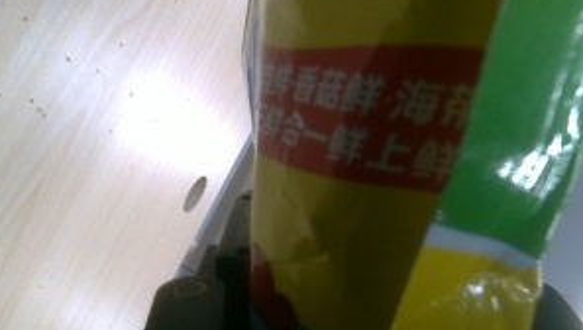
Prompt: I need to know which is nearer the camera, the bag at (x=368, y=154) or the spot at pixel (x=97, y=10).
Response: That would be the bag at (x=368, y=154).

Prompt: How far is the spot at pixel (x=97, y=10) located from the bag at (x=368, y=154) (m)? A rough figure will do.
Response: Roughly 0.24 metres.

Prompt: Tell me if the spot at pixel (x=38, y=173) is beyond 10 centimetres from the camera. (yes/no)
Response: Yes

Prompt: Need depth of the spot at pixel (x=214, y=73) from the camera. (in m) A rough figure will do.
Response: I'd say 0.42 metres.

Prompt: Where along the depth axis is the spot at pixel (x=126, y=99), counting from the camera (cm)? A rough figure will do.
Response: 30 centimetres.

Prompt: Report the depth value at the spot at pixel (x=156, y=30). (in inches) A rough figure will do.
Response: It's 12 inches away.

